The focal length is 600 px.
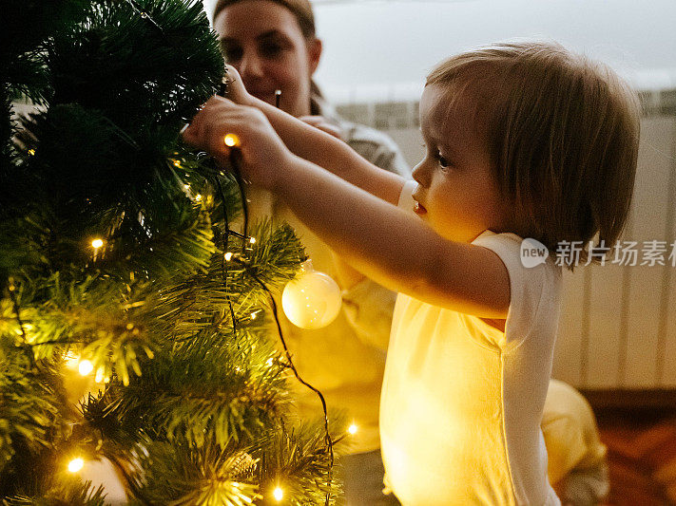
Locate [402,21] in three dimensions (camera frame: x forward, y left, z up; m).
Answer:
(1.43, -0.16, 0.56)

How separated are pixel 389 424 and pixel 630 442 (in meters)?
1.06

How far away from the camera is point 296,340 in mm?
753

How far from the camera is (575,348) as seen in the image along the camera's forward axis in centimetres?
147

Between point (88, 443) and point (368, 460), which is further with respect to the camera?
point (368, 460)

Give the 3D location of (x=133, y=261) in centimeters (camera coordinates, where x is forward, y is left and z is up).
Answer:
(39, 13, -1)

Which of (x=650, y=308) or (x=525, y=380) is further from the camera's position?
(x=650, y=308)

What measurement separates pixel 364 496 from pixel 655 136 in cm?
105

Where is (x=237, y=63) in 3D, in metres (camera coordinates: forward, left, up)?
(0.69, 0.12, 0.22)

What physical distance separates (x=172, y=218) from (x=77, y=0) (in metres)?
0.14

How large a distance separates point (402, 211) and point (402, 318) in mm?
201

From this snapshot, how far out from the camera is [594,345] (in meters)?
1.46

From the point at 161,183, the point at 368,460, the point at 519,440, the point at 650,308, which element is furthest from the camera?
the point at 650,308

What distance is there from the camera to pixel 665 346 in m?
1.44

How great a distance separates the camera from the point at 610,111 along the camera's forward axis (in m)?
0.52

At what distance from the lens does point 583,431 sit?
1.19m

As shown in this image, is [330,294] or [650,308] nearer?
[330,294]

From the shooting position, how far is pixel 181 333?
17.8 inches

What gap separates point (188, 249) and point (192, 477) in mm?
161

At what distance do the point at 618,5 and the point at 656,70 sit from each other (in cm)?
18

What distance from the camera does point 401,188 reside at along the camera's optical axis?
2.19 feet

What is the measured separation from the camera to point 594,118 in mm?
517

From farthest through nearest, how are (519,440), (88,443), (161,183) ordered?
(519,440) > (88,443) > (161,183)
